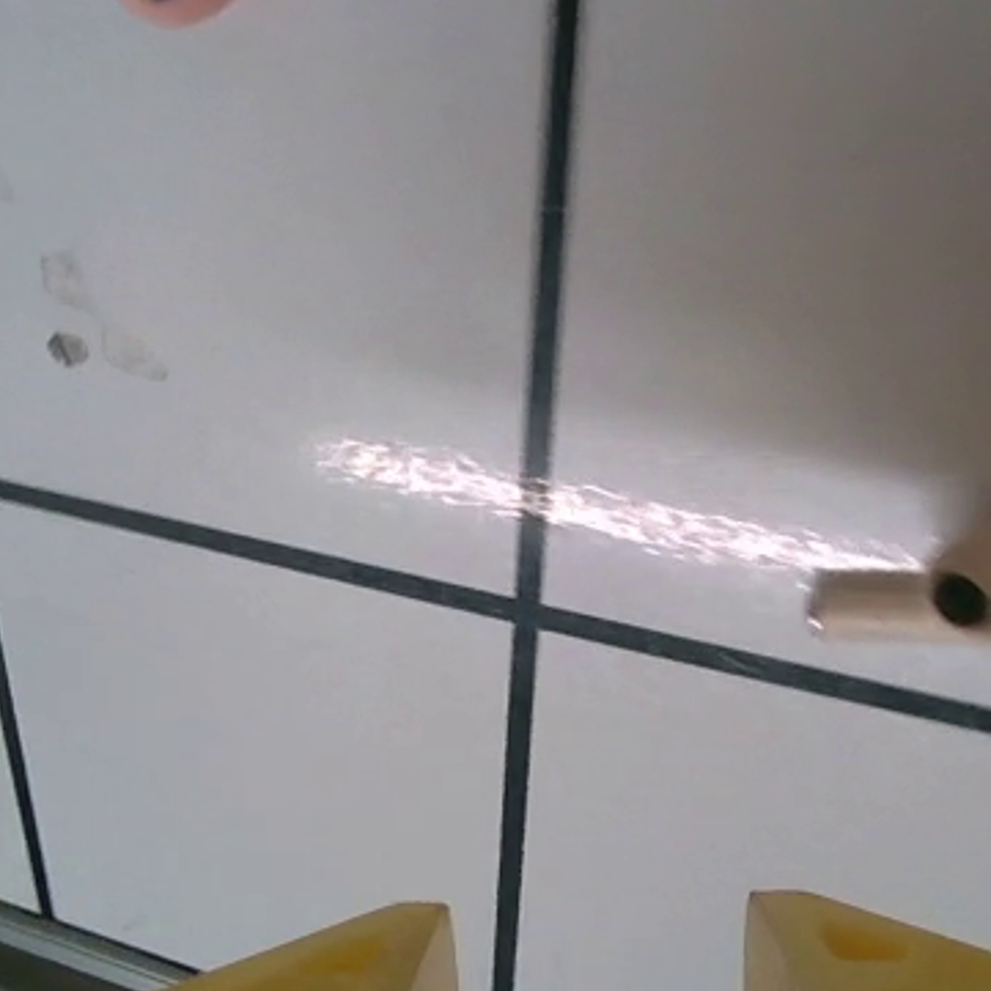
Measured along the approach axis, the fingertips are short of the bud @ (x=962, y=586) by 3.7 centimeters.
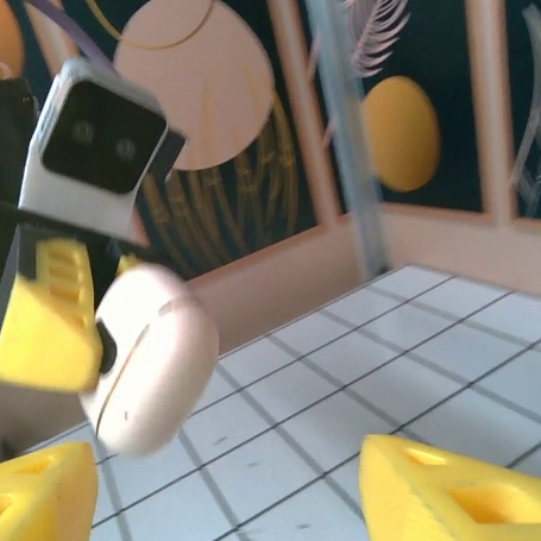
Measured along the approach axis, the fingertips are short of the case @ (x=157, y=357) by 3.3 centimeters.
